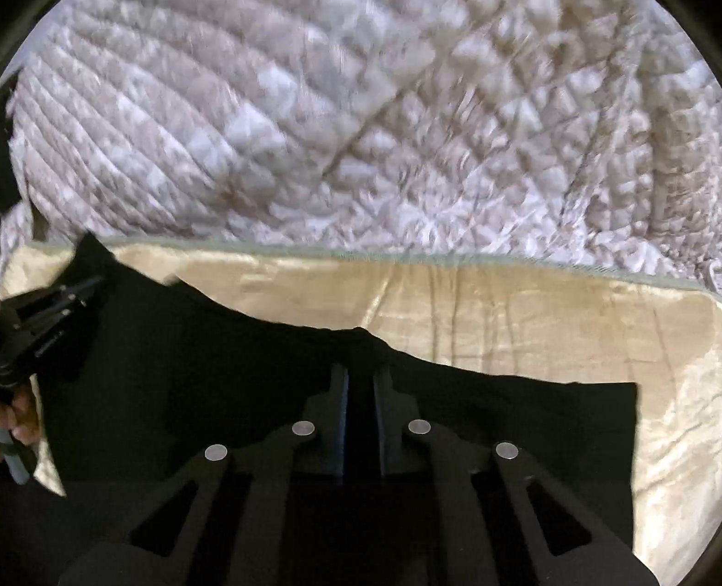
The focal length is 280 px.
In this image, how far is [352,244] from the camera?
9.38 inches

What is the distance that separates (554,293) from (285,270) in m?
0.183

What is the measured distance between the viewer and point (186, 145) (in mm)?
182

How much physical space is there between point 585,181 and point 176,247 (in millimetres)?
365

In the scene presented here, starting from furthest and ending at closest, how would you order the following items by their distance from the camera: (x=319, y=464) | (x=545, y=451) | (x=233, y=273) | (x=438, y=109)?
(x=233, y=273), (x=438, y=109), (x=545, y=451), (x=319, y=464)

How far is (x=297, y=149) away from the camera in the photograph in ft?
0.579

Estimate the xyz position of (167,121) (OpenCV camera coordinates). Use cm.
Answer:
(-16.9, -15.4, 17.1)

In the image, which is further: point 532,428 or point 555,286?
point 555,286

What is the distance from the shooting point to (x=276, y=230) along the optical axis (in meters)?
0.240

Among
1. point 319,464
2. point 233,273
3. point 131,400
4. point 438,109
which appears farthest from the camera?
point 233,273

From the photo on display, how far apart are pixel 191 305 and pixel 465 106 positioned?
227 mm

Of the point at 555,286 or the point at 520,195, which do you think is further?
the point at 520,195

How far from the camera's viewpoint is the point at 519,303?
0.509 ft

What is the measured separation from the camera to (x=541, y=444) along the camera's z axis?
9.3 cm

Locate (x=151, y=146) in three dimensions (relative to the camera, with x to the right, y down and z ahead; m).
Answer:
(-0.193, -0.138, 0.183)

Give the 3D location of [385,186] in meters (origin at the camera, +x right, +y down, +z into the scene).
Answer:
(0.019, -0.085, 0.214)

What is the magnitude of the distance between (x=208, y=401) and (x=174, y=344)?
4.9 cm

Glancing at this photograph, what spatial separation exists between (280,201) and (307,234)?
3.8 cm

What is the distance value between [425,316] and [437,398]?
5.4cm

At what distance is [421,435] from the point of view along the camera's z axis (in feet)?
0.232

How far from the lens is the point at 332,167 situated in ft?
0.641

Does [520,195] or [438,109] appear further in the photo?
[520,195]

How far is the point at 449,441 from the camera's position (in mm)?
68
